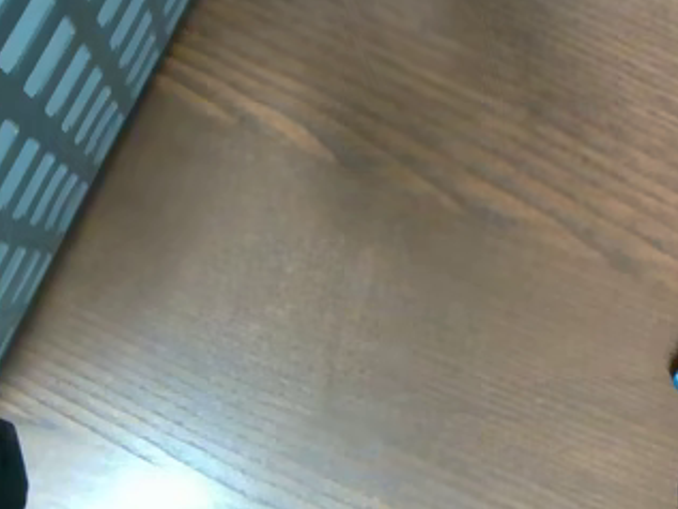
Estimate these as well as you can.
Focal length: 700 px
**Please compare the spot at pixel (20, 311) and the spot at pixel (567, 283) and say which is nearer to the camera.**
the spot at pixel (20, 311)

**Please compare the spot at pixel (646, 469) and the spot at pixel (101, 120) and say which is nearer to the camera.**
the spot at pixel (101, 120)

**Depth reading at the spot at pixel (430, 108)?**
39.0 cm

